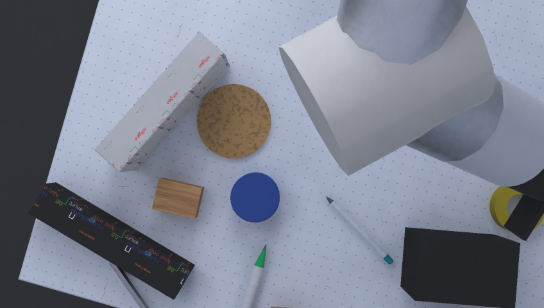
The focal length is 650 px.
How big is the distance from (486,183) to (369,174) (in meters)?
0.141

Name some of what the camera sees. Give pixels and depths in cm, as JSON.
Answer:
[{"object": "box", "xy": [460, 267], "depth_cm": 69.5}, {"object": "cylinder", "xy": [255, 197], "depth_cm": 73.6}, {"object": "coaster", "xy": [233, 121], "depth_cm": 77.1}]

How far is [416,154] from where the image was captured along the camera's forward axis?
775 mm

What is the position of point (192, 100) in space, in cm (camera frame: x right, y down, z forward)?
(-9.0, -6.0, 72.7)

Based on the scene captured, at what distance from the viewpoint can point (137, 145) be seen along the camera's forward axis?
2.224 feet

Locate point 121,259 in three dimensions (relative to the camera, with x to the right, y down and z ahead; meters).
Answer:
(-0.171, 0.120, 0.736)

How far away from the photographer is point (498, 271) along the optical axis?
695mm

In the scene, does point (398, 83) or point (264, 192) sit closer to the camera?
point (398, 83)

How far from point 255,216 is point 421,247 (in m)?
0.187

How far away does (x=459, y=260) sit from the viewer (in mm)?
695

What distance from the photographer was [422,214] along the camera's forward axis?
0.774 meters

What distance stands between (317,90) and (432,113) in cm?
6.6

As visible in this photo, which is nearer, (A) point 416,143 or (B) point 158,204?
(A) point 416,143

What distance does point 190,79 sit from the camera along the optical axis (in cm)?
67.8

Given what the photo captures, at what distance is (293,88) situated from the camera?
775 millimetres

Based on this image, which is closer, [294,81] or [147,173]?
[294,81]

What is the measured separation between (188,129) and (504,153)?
0.446m

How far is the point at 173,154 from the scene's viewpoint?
77.4 centimetres
